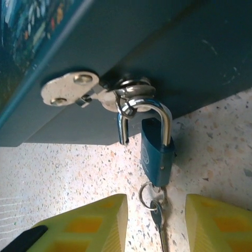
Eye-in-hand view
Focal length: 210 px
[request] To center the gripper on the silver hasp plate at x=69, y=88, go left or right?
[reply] The silver hasp plate at x=69, y=88? left.
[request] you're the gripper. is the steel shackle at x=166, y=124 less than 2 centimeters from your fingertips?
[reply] no
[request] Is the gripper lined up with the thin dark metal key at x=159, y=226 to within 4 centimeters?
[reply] yes
